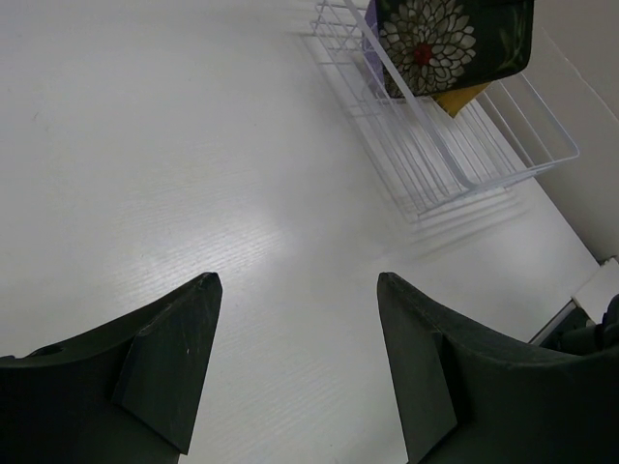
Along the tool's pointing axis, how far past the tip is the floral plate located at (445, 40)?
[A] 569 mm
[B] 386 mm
B
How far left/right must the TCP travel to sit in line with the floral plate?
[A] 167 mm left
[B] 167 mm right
B
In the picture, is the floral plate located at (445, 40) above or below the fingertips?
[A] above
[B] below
A
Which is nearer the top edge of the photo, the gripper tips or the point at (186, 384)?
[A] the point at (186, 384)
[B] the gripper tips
B
